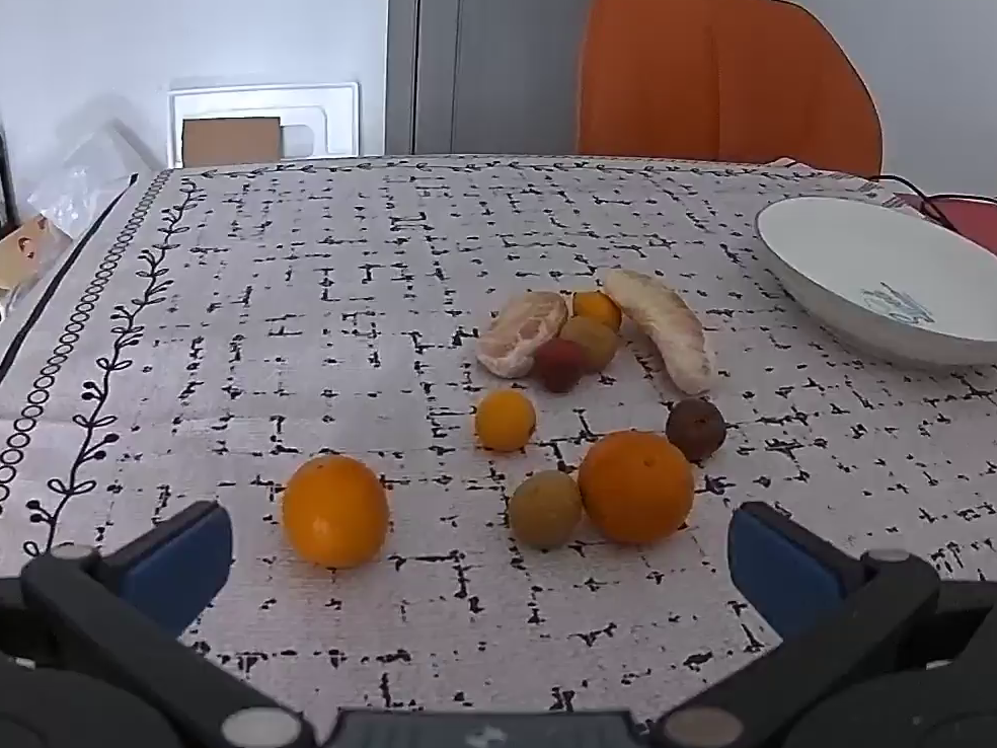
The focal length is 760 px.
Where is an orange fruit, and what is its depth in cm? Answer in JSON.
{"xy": [336, 510], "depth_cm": 23.3}
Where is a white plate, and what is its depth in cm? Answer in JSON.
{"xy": [894, 281], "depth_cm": 47.0}
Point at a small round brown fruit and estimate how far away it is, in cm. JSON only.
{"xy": [696, 428], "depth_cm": 30.2}
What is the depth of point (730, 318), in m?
0.418
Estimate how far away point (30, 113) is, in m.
1.598
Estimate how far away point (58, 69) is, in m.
1.564
